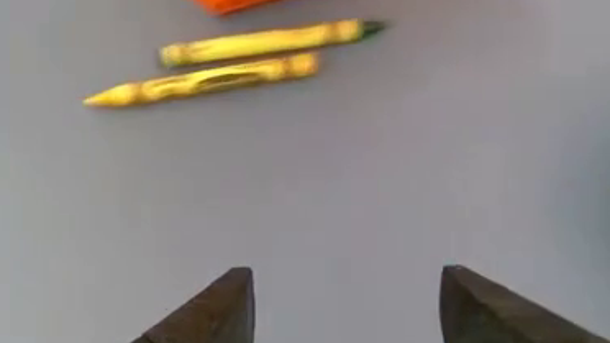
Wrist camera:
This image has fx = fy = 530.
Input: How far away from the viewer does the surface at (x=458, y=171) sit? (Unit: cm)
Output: about 21.0 cm
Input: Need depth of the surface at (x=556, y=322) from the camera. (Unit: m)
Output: about 0.080 m
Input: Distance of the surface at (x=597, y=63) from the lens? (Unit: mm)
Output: about 217 mm
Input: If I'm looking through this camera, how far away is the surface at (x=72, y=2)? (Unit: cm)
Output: about 23.7 cm
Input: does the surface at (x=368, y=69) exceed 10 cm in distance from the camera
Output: yes
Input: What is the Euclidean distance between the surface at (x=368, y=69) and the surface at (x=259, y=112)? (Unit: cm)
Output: about 4.8 cm
